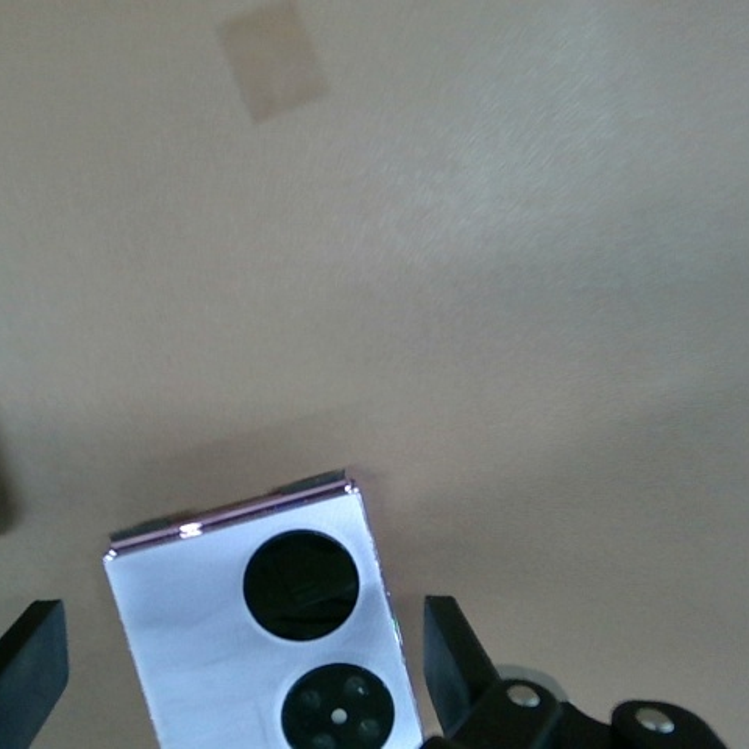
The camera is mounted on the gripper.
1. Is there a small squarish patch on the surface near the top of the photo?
Yes, there is a small tan patch there.
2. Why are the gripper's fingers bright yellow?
They aren't yellow; they're black.
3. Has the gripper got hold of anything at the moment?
It doesn't appear to be gripping anything; its jaws are open on either side of a shiny object.
